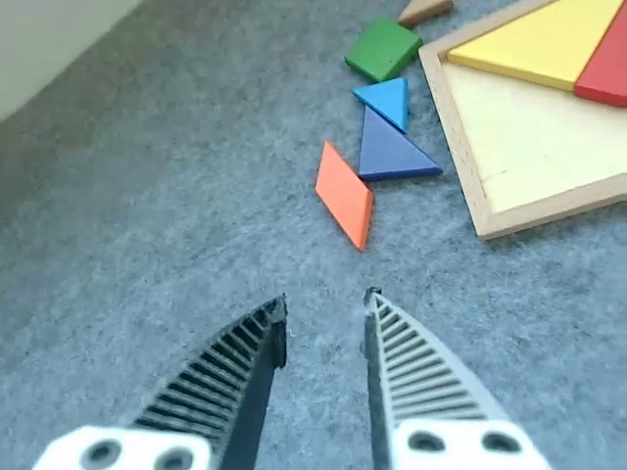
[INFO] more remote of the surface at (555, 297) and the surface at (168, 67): the surface at (168, 67)
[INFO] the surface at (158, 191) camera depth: 13 inches
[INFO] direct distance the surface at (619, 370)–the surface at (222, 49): 13 inches
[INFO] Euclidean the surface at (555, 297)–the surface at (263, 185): 7 inches
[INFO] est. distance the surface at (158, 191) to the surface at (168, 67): 4 inches
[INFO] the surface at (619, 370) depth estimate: 7 inches
